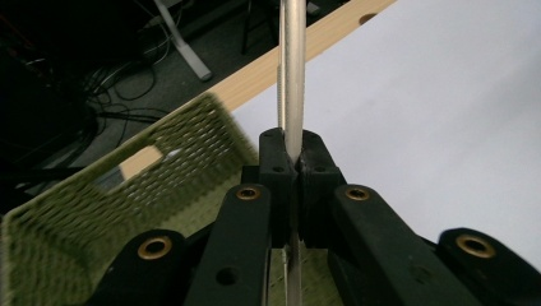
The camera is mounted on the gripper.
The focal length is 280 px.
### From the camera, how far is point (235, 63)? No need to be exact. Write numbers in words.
One hundred fifty-five centimetres.

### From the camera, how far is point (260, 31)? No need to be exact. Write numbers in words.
One hundred sixty-four centimetres.

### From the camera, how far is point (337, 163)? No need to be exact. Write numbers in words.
Thirty-eight centimetres.

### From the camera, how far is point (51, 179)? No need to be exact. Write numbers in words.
One hundred twenty-one centimetres.

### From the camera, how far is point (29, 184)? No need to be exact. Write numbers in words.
One hundred thirty-two centimetres.

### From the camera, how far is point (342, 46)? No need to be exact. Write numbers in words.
Fifty centimetres.

